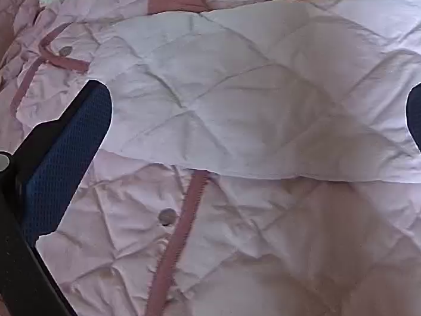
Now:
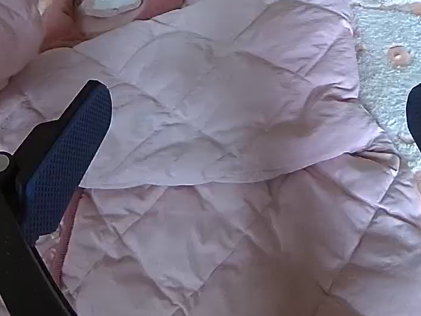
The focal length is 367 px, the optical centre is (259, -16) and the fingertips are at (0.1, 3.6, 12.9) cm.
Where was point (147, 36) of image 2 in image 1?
[303, 17]
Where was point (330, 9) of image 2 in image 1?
out of view
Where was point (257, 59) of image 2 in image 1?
out of view
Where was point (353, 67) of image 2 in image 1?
out of view
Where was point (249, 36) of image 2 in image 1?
[417, 38]
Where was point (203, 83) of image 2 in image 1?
[371, 77]
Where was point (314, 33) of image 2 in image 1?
out of view
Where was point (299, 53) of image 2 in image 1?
out of view
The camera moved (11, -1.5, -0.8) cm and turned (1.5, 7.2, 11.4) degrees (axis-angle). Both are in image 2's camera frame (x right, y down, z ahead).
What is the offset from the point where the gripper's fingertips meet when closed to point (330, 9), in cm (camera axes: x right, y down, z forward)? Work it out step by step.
In image 1: out of view, so can't triangulate
Depth ≈ 30.9 cm
Right of the camera ≈ 6.1 cm
Down from the camera ≈ 2.2 cm
From the fingertips = (right, down, depth) - fingertips = (6.1, 2.2, 30.9) - (0.1, 3.6, 12.9) = (6.0, -1.4, 18.0) cm
If I closed now, would that point be between the fingertips? no
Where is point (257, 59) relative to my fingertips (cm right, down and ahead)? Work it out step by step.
In image 1: out of view, so can't triangulate
Depth ≈ 28.3 cm
Right of the camera = (x - centre x) * depth / focal length = (257 - 259) * 28.3 / 367 = -0.2 cm
Down from the camera = (y - centre y) * depth / focal length = (59 - (-16)) * 28.3 / 367 = 5.8 cm
From the fingertips = (right, down, depth) - fingertips = (-0.2, 5.8, 28.3) - (0.1, 3.6, 12.9) = (-0.3, 2.2, 15.4) cm
If I closed now, would that point be between the fingertips? no
